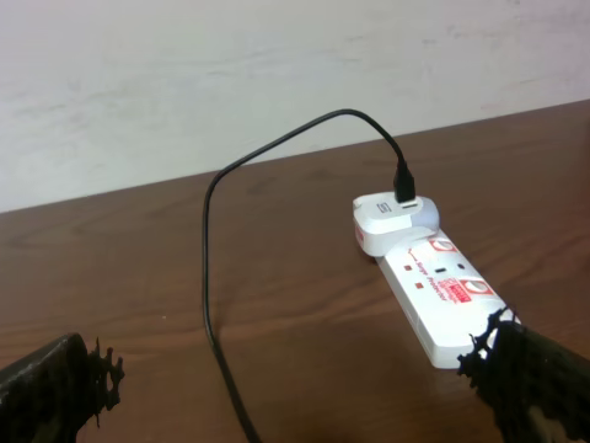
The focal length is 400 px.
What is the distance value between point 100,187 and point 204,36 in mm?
276

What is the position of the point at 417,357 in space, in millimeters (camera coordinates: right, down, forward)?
(85, 95, 282)

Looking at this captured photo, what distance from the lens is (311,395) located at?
0.268 m

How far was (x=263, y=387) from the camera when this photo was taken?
0.913ft

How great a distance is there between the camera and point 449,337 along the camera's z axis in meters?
0.265

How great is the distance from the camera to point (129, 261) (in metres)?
0.432

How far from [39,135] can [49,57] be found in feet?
0.369

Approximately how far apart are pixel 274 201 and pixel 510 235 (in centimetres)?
25.8

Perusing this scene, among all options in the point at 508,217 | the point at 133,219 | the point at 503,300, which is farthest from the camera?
the point at 133,219

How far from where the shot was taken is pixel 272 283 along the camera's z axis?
368 millimetres

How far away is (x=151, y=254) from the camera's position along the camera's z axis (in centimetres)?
43.7

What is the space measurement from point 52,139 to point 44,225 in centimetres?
12.4

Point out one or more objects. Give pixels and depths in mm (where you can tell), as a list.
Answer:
- cable (205,295)
- socket (430,282): 309 mm

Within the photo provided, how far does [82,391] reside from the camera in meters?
0.088

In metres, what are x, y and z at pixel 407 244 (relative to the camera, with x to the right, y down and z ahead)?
(0.095, 0.019, 0.343)

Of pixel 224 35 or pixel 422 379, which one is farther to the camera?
pixel 224 35

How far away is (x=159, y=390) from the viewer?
286 millimetres

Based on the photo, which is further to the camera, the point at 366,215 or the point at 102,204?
the point at 102,204
